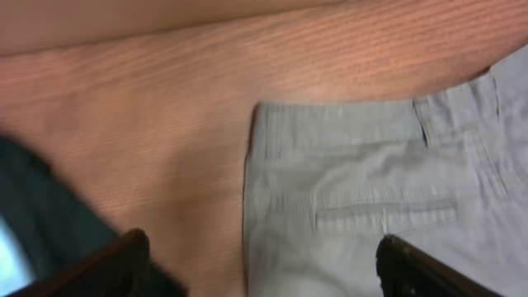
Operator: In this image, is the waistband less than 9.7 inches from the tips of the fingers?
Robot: yes
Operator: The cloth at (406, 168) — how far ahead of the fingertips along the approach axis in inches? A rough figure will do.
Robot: ~6 inches
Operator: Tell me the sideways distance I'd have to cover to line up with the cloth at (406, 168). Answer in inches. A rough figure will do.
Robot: right 5 inches
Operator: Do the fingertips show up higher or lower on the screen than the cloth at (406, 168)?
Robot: lower
